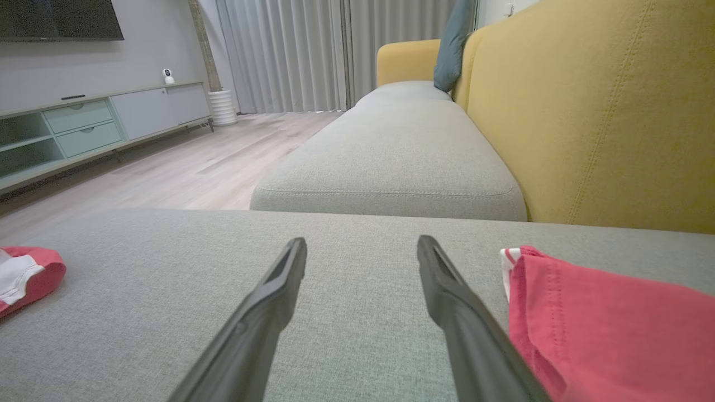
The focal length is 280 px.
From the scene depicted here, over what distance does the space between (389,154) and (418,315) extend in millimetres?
449

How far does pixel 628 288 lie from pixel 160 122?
114.38 inches

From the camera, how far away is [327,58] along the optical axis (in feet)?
10.845

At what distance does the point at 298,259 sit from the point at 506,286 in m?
0.174

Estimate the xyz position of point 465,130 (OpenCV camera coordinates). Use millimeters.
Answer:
(311, -269, 792)

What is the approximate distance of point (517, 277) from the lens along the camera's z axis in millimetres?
168

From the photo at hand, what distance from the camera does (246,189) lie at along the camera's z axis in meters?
1.429

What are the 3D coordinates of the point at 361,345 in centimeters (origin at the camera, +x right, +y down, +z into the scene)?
(0.2, 7.9, 17.8)

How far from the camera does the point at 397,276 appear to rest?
0.234 m

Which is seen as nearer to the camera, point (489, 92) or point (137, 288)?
point (137, 288)

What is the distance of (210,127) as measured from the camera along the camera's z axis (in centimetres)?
287.9

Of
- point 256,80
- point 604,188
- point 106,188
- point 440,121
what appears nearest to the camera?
point 604,188

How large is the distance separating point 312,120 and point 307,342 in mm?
3136

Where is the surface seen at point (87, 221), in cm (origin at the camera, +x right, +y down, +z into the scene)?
(-42.2, -0.3, 41.4)

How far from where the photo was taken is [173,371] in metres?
0.172

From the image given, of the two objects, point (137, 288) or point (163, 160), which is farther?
point (163, 160)

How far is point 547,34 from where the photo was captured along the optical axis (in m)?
0.490

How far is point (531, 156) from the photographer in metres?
0.516

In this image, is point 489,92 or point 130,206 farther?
point 130,206

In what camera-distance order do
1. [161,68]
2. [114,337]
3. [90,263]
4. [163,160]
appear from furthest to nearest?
[161,68], [163,160], [90,263], [114,337]

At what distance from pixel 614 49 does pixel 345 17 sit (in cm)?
350.7

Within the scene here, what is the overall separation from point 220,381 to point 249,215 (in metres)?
0.361

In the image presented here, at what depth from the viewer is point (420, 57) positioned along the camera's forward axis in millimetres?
2323
